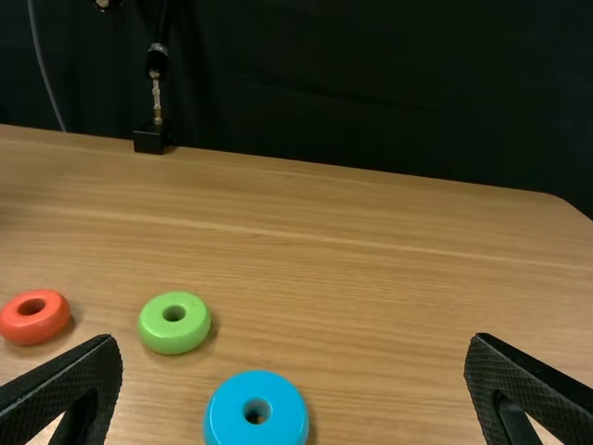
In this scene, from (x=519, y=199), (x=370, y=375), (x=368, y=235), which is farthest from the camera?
(x=519, y=199)

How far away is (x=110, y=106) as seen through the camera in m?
0.667

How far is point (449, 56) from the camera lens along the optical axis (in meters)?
0.609

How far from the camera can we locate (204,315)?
0.275m

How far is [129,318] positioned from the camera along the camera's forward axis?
28.9 centimetres

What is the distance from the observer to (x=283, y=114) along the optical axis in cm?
67.4

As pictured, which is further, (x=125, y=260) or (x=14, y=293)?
(x=125, y=260)

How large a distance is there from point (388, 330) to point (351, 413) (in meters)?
0.090

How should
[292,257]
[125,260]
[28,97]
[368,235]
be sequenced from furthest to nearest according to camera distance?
[28,97] > [368,235] > [292,257] > [125,260]

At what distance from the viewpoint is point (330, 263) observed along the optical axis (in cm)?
38.2

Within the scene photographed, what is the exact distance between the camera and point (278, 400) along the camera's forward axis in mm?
222

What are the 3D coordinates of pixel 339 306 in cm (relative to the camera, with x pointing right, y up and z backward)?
(4.5, -7.5, -32.9)

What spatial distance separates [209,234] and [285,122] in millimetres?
356

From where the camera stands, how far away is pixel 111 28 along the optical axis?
602 millimetres

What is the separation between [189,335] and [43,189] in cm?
31.9

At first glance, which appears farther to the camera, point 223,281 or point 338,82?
point 338,82

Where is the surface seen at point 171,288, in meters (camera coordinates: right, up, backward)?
(-0.107, -0.058, -0.323)

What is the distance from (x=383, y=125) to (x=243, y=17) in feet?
1.017

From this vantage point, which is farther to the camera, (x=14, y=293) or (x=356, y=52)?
(x=356, y=52)

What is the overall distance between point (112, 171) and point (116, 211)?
0.379 feet

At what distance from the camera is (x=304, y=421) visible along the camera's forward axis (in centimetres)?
21.3

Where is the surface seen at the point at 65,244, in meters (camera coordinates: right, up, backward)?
(-0.225, -0.020, -0.357)

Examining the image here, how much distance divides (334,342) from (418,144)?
0.511 m
